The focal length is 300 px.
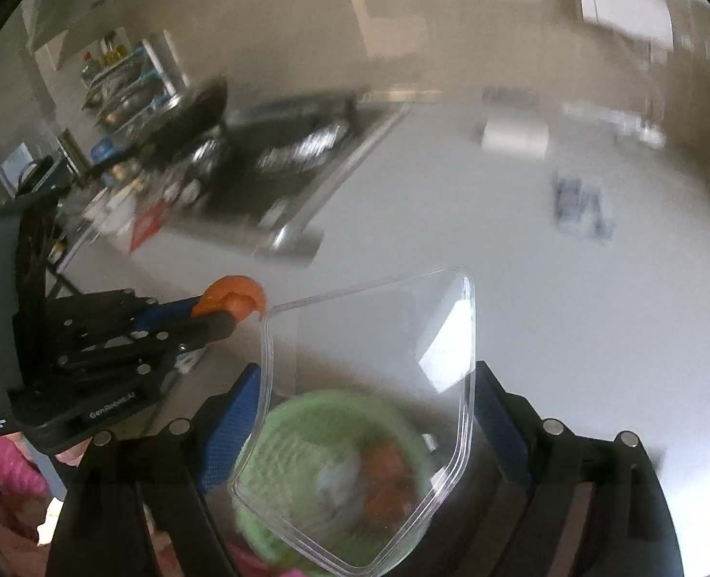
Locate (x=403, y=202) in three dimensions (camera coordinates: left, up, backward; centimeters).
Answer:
(-5.6, 9.9, -33.1)

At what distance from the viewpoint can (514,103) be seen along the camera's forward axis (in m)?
0.44

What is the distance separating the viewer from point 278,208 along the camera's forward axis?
38.1cm

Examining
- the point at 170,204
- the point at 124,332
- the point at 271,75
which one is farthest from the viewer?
the point at 271,75

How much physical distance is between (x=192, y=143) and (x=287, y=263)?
58.5 cm

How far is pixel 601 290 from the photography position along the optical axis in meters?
0.20

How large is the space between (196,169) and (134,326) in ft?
2.14

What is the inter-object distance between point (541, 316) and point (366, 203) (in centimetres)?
23.5

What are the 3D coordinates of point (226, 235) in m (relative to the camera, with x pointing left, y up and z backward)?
(0.180, 0.075, -0.387)

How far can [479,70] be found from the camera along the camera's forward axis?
1.433ft

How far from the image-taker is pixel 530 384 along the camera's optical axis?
0.18 metres

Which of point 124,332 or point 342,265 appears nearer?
point 124,332

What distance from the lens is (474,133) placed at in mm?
398

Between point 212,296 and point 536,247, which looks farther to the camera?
point 536,247

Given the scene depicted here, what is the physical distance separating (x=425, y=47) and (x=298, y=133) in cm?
32.5

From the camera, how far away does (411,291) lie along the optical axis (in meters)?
0.25

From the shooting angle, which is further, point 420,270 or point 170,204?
point 170,204

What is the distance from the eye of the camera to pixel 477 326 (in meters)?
0.22

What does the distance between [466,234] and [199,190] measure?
501 mm

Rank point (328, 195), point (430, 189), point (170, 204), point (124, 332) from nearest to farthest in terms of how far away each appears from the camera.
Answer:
point (124, 332) < point (430, 189) < point (328, 195) < point (170, 204)

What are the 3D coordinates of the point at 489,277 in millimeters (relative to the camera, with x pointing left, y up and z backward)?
(-117, 10, -241)

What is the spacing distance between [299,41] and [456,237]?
0.67 metres

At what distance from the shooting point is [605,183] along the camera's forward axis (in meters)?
0.27
